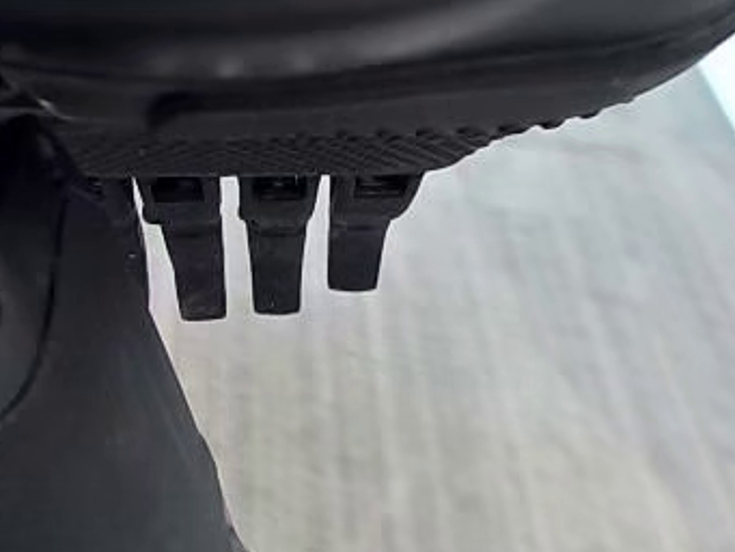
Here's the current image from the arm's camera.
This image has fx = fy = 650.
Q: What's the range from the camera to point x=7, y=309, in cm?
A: roughly 5.5 centimeters
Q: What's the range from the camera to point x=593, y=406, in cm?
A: roughly 74.3 centimeters
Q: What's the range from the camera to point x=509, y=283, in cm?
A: roughly 80.2 centimeters
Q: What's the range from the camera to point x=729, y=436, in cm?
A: roughly 77.9 centimeters
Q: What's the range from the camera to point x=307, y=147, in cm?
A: roughly 7.7 centimeters
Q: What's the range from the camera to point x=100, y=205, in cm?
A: roughly 6.9 centimeters
